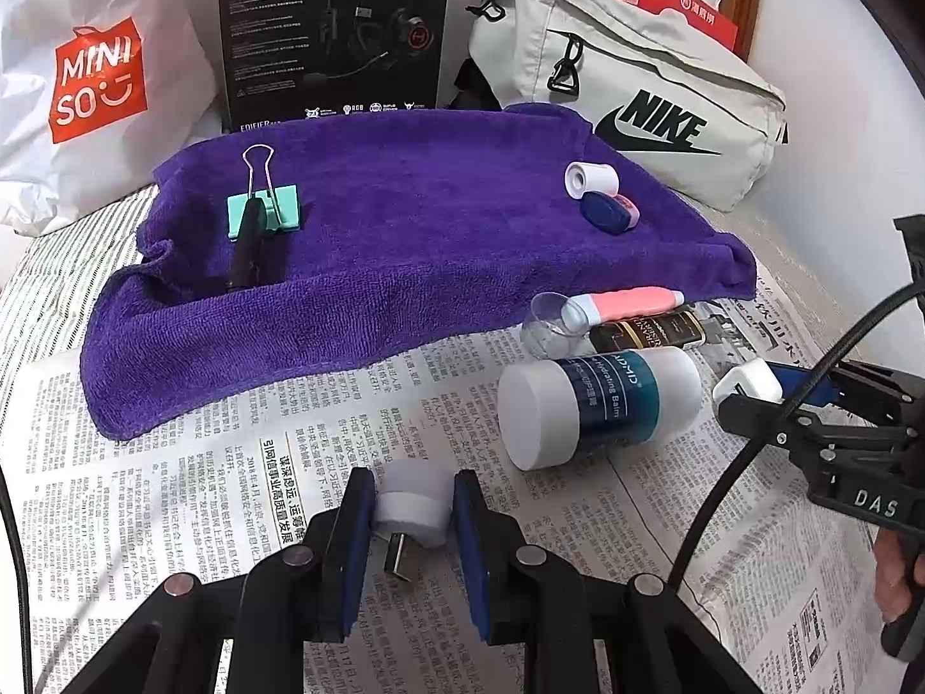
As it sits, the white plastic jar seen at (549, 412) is three centimetres tall.
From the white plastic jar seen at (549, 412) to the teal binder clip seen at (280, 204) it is eighteen centimetres.
